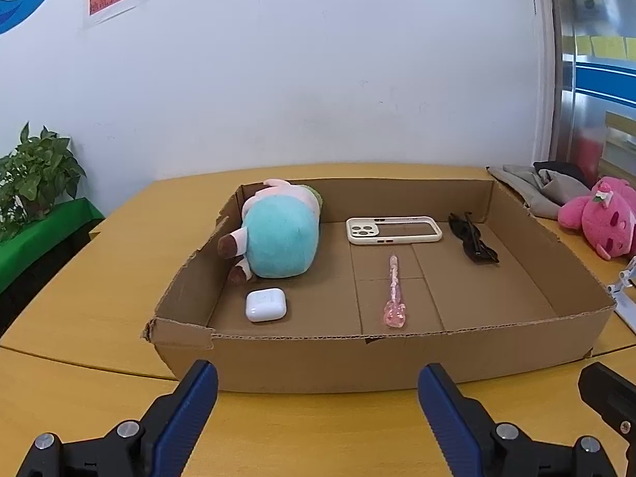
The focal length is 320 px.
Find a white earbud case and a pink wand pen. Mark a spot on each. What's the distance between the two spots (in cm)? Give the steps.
White earbud case: at (264, 306), depth ≈ 32.5 cm
Pink wand pen: at (393, 294), depth ≈ 34.8 cm
Gap across the image ≈ 13.9 cm
Depth gap = 34.8 − 32.5 = 2.3 cm
Distance = √(gap across the image² + depth gap²) = √(13.9² + 2.3²) = 14.1 cm
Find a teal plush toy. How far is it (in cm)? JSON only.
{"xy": [281, 241], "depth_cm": 34.4}
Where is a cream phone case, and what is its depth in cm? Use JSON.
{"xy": [393, 229], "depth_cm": 49.1}
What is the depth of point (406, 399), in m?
0.253
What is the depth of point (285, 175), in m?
0.817
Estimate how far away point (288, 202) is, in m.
0.374
